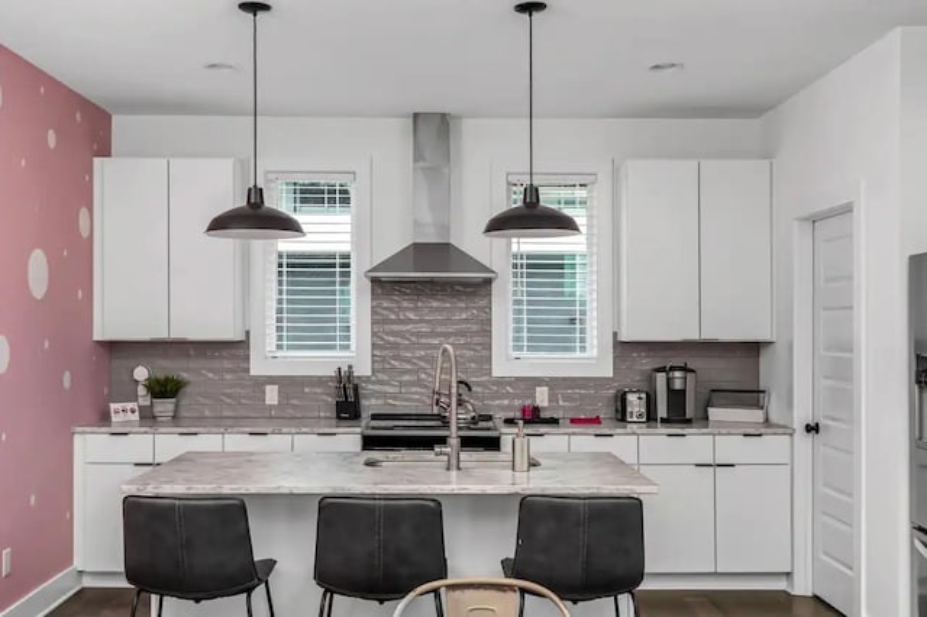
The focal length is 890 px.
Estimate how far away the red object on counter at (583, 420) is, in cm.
538.7
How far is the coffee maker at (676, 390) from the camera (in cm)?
536.7
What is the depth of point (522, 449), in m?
3.488
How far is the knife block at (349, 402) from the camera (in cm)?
541.4
